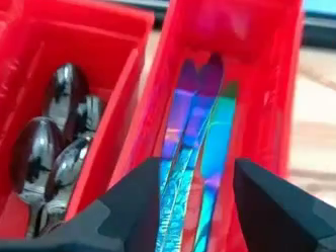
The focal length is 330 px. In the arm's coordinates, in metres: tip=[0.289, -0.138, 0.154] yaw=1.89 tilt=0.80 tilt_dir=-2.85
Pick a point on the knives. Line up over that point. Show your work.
Knives: at (190, 152)
Spot straight below the gripper: (176, 229)
Gap right in the image ~ 0.013 m
Gap up in the image ~ 0.066 m
Image right, in the arm's axes = (cos(yaw), sin(yaw)) = (cos(1.89), sin(1.89)) = (-0.314, 0.949)
Image up, in the arm's axes = (-sin(yaw), cos(yaw)) = (-0.949, -0.314)
Move = gap right * image right + gap up * image up = 0.013 * (-0.314, 0.949) + 0.066 * (-0.949, -0.314) = (-0.067, -0.008) m
New position = tip + move = (0.289, -0.138) + (-0.067, -0.008) = (0.222, -0.146) m
Distance to move = sqrt((-0.067)**2 + (-0.008)**2) = 0.067 m
Lined up before the move (within 0.02 m)? 0.067 >= 0.02, so no
